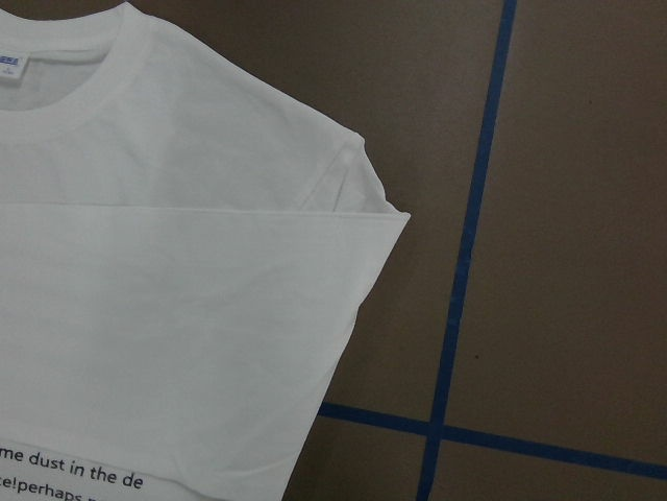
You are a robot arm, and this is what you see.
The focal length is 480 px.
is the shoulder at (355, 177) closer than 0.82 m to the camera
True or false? true
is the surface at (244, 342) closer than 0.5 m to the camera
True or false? true
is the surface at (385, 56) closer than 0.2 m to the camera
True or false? false
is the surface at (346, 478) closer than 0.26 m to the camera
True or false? false
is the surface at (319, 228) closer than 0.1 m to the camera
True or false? false
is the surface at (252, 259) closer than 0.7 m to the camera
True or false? true
